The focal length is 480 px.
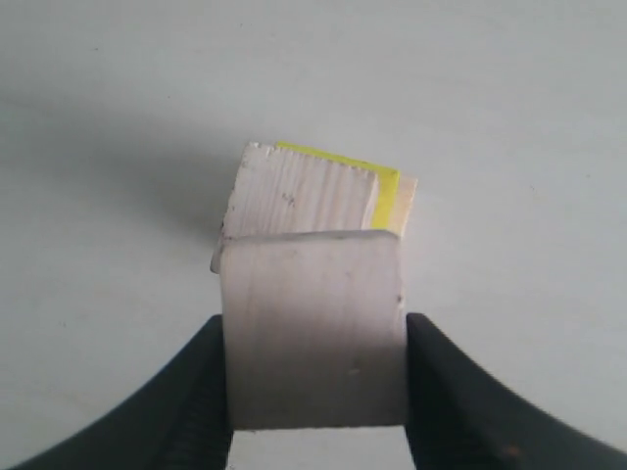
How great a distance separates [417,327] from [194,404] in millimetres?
50

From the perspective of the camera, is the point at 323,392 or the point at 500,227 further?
the point at 500,227

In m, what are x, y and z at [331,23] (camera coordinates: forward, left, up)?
(0.372, -0.015, 0.148)

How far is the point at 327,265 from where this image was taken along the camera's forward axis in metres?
0.10

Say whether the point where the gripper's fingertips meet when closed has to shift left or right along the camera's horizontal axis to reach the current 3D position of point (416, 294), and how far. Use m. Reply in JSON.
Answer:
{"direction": "right", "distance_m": 0.074}

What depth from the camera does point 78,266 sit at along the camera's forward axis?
0.39 metres

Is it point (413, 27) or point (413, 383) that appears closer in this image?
point (413, 383)

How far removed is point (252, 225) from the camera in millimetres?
172

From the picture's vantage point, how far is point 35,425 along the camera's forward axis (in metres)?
0.39

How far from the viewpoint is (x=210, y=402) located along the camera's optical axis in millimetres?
91

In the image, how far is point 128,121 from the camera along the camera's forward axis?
0.39 metres

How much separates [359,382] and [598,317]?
309 millimetres

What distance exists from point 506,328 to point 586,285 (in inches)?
2.39

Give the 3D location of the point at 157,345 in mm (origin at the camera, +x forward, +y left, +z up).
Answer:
(376, 120, -100)

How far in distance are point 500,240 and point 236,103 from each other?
0.729 ft

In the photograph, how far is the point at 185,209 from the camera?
381mm

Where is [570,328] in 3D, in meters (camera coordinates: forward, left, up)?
(0.331, -0.176, -0.076)

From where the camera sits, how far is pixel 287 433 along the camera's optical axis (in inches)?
2.73

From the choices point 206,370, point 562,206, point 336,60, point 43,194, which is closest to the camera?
point 206,370

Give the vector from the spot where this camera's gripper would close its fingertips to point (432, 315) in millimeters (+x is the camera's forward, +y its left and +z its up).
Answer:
(226, -84, -37)

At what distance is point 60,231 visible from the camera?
39.6 cm

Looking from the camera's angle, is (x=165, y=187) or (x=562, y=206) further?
(x=165, y=187)

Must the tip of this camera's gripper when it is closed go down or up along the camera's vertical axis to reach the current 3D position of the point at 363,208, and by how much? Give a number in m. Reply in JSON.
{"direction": "up", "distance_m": 0.037}

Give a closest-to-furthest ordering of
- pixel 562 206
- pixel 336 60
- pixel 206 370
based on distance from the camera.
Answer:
1. pixel 206 370
2. pixel 562 206
3. pixel 336 60

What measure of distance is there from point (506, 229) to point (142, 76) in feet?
1.00

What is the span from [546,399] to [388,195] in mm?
215

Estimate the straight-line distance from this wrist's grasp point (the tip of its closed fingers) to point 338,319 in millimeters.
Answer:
22
